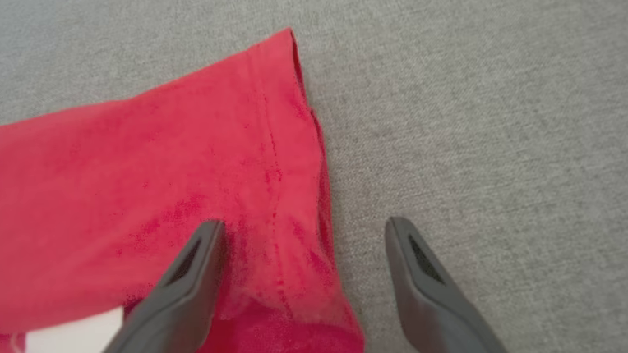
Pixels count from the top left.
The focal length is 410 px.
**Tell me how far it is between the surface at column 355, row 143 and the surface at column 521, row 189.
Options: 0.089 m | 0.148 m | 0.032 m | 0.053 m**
0.053 m

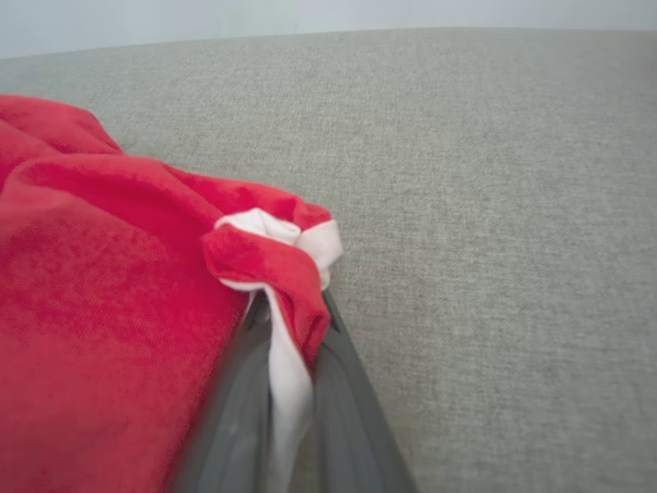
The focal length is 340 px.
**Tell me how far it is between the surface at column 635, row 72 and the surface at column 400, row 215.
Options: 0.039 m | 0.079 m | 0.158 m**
0.158 m

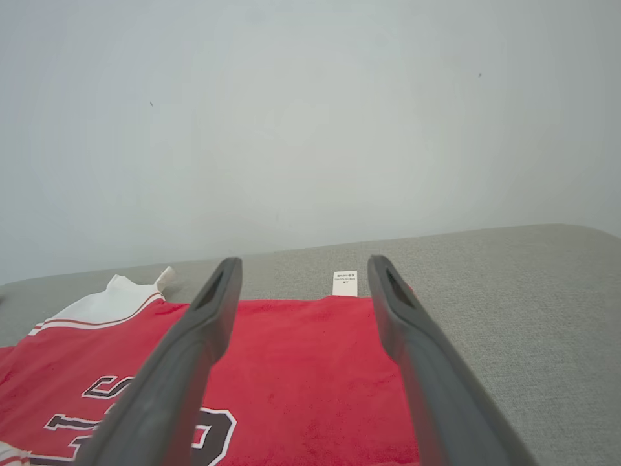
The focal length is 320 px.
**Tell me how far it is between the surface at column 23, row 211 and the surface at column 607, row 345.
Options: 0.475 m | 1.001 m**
1.001 m

